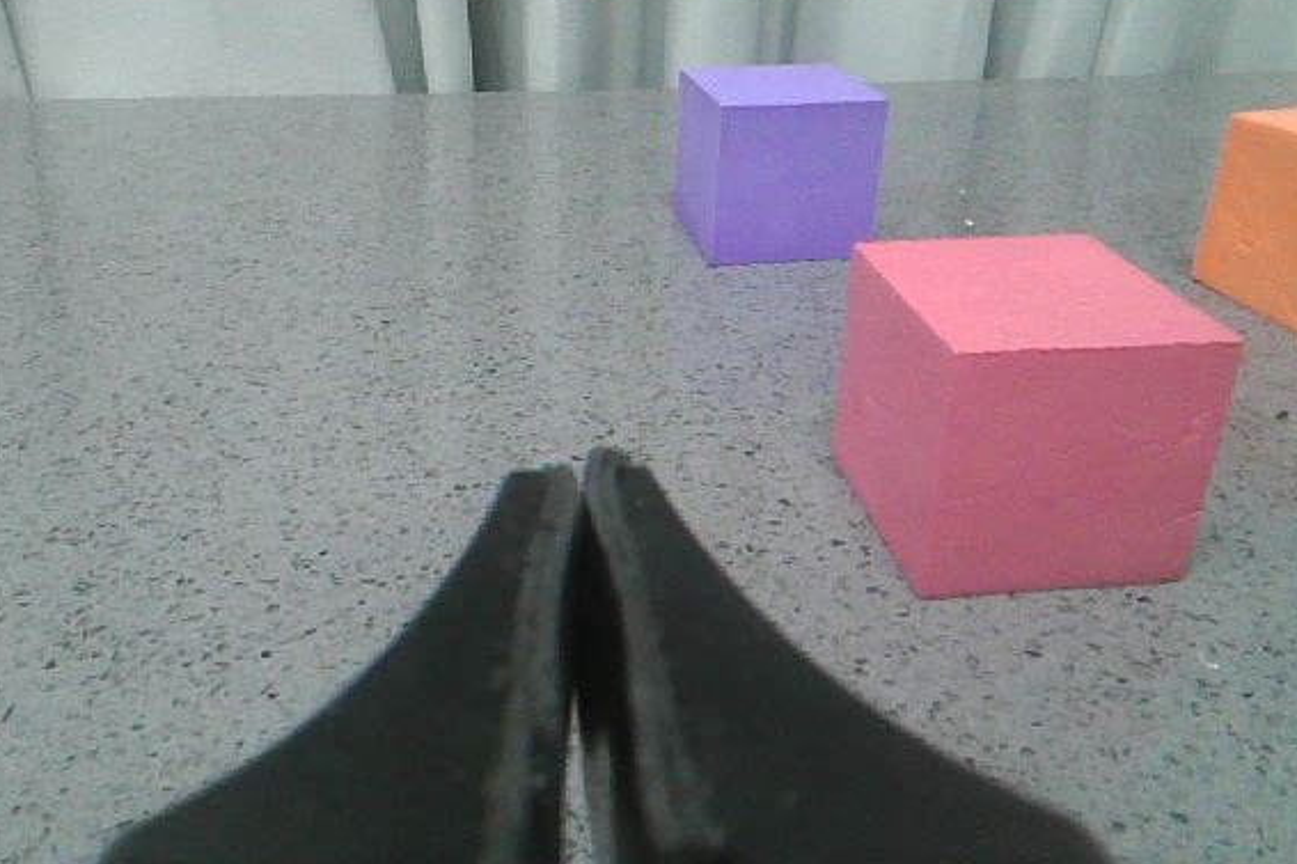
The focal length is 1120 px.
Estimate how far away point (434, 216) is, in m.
0.453
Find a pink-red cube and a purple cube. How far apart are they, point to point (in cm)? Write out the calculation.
Pink-red cube: at (1032, 413), depth ≈ 22.4 cm
Purple cube: at (780, 163), depth ≈ 39.5 cm
Offset in the image plane ≈ 7.0 cm
Depth offset = 39.5 - 22.4 = 17.1 cm
Distance = √(offset in the image plane² + depth offset²) = √(7.0² + 17.1²) = 18.5 cm
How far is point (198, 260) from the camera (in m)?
0.411
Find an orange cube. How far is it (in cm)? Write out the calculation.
Pixel: (1261, 216)
Edges: (1250, 111), (1250, 308)
Size in the image = 308 - 111 = 197 px
True size ≈ 6.5 cm
Distance = focal length · true size / size in the image = 1120 · 6.5 / 197 = 37.0 cm
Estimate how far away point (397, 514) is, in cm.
26.6
